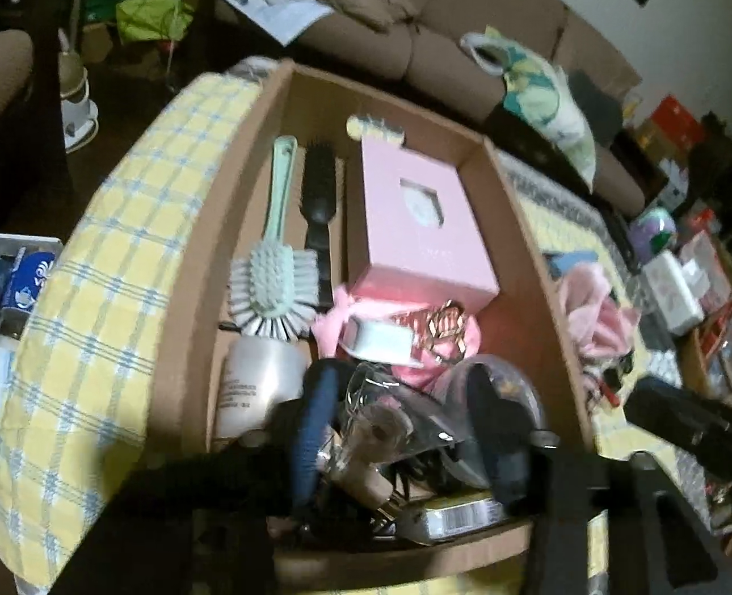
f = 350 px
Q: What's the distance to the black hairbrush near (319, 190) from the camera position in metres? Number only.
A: 0.300
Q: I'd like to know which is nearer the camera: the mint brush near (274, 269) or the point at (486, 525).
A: point at (486, 525)
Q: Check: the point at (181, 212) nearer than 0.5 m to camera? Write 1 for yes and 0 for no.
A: 1
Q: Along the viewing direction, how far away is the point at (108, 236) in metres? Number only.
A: 0.204
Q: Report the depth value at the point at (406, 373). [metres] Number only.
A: 0.195
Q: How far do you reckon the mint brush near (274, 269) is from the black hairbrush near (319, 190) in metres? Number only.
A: 0.119
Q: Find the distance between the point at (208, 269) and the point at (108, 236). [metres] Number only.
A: 0.144
